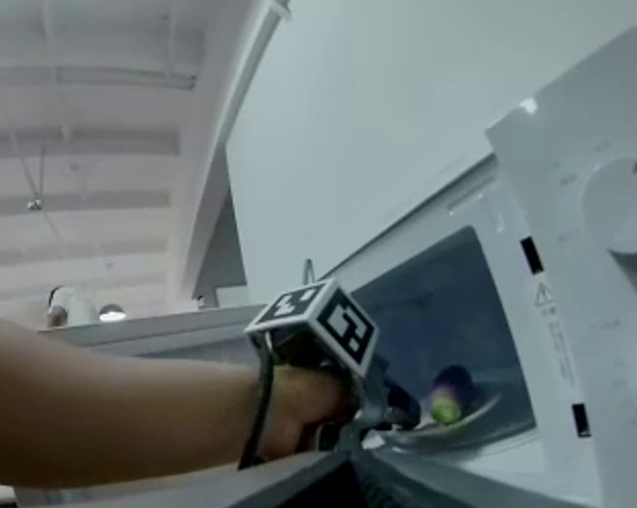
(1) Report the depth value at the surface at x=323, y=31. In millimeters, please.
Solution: 1003 mm
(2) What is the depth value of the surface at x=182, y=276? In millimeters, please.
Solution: 4120 mm
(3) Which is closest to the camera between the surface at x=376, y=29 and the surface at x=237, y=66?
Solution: The surface at x=376, y=29
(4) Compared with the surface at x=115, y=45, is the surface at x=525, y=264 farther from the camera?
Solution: No
